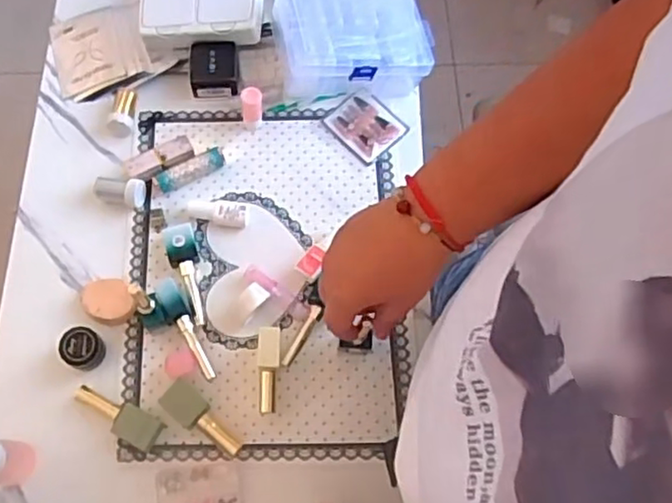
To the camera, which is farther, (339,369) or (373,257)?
(339,369)

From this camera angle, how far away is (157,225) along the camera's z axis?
2.229 ft

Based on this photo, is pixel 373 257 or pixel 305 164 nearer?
pixel 373 257

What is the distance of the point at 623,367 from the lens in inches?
9.58

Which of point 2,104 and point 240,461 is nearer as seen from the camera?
point 240,461

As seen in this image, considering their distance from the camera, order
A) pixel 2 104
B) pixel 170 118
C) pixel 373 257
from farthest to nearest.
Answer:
pixel 2 104
pixel 170 118
pixel 373 257

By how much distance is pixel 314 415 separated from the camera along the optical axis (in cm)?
63.1

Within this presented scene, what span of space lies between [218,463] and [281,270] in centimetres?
19.9

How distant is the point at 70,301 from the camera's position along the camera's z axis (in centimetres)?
64.0

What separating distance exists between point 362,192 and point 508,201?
273 mm

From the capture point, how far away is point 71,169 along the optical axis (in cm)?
69.4

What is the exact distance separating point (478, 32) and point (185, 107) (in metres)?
1.207

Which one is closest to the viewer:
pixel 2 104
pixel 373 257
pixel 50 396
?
pixel 373 257

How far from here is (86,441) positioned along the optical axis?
1.933 ft

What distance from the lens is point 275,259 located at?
2.200 ft

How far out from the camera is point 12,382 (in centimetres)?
59.2

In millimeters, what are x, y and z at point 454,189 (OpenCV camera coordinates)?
(80, -44, 468)

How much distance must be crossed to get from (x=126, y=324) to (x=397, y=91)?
401 mm

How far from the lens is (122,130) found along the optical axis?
712 mm

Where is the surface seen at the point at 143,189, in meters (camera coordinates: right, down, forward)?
(-0.211, -0.067, 0.681)

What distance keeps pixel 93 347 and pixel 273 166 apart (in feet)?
0.898

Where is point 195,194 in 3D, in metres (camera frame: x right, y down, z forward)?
(-0.158, -0.063, 0.700)

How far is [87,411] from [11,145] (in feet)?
4.334
